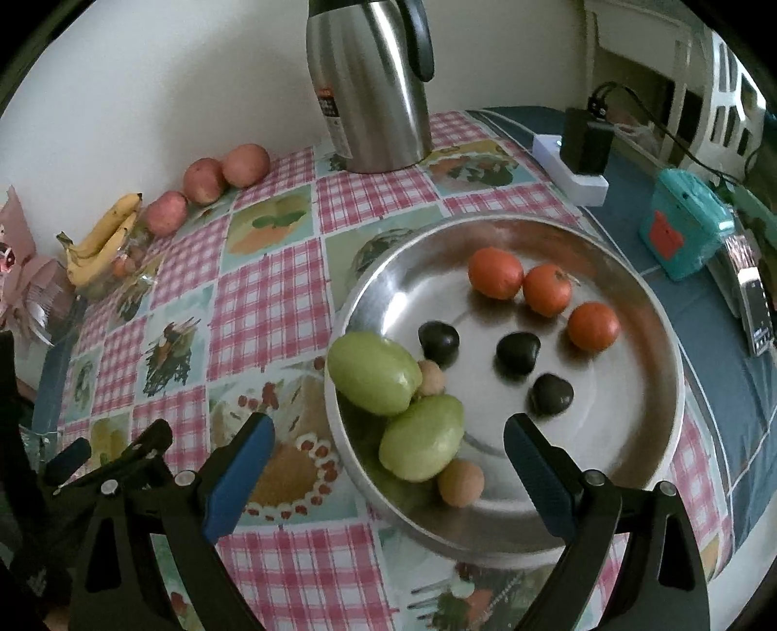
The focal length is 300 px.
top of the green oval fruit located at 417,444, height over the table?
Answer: 0.034m
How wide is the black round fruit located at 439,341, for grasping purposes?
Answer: 0.024m
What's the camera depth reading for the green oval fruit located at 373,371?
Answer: 0.143m
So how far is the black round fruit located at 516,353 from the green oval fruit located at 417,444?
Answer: 0.080m
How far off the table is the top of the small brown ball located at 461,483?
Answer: 0.021m
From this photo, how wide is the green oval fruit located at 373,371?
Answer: 0.048m
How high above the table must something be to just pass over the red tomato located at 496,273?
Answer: 0.034m
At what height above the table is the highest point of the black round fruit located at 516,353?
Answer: 0.023m
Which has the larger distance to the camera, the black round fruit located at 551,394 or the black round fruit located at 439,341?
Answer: The black round fruit located at 439,341
